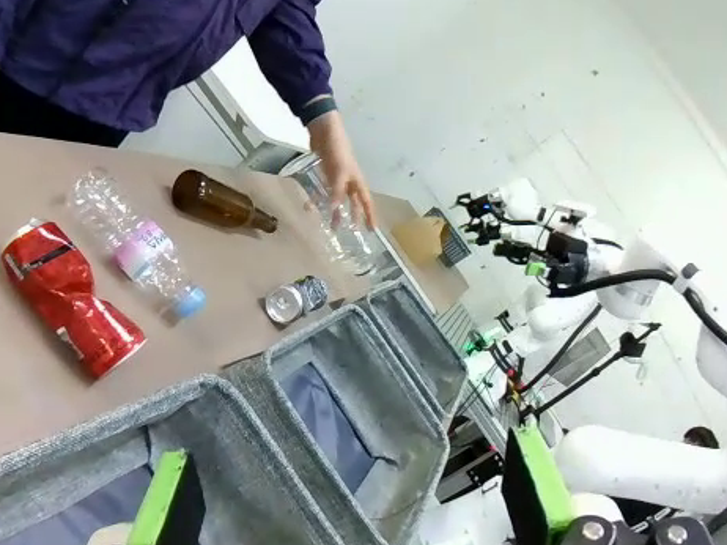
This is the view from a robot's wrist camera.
Query: Trading the positions of the crushed silver can at (288, 303) and the crushed red can at (46, 268), which of them, the crushed red can at (46, 268) or the crushed silver can at (288, 303), moves to the right?
Result: the crushed red can
Query: Moving a pointer rightward across the image, is the crushed silver can at (288, 303) reached after the crushed red can at (46, 268)?
Result: yes
Query: If someone wrongly assumed the crushed red can at (46, 268) and the crushed silver can at (288, 303) were equally far from the camera, would they underestimate or overestimate how big the crushed red can at (46, 268) is compared with the crushed silver can at (288, 303)?
Result: overestimate
